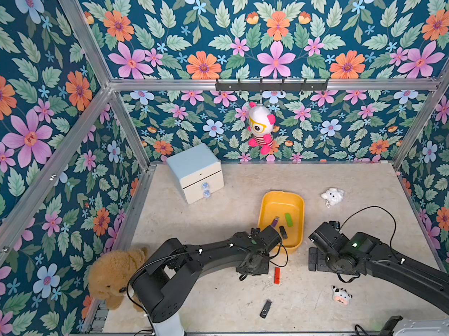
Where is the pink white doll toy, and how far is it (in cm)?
(262, 120), 98.3 cm
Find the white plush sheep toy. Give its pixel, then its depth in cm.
(333, 197), 106.5 cm
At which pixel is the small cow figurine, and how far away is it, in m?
(340, 295), 0.826 m
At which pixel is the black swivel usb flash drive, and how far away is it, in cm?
(264, 312), 81.1 cm
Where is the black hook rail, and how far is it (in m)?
(239, 86), 0.936 m
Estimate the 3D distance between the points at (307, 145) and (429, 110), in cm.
48.9
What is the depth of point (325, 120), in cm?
109.4
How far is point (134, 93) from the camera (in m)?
0.99
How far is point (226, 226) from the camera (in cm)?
102.5
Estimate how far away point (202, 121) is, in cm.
109.7
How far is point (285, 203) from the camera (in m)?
1.06
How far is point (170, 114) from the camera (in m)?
1.07
